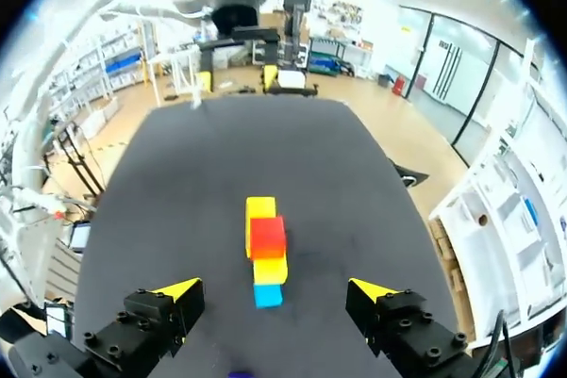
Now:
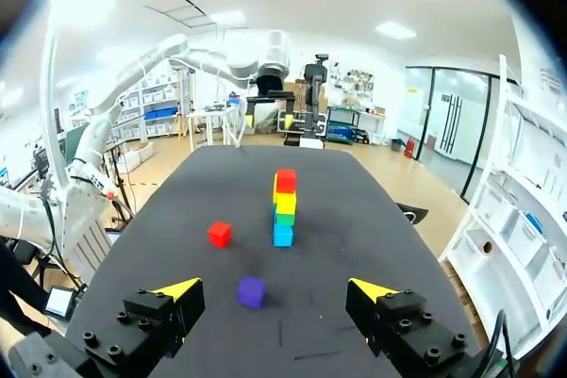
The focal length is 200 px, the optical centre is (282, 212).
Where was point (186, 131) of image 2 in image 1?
[151, 78]
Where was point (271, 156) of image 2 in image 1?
[241, 114]
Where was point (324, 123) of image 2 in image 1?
[305, 55]
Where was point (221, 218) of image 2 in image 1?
[177, 257]
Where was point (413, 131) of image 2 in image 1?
[403, 69]
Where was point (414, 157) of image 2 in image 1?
[403, 96]
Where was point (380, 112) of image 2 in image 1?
[368, 46]
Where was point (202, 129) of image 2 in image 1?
[169, 71]
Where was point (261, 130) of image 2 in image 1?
[235, 63]
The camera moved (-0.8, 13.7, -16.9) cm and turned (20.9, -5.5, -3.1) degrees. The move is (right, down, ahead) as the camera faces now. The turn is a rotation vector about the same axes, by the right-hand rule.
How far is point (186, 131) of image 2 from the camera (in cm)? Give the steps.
In image 1: (151, 78)
Lens distortion: too large to triangulate
Depth ≈ 412.6 cm
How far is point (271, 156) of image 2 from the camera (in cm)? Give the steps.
In image 1: (241, 114)
Lens distortion: too large to triangulate
Depth ≈ 73.4 cm
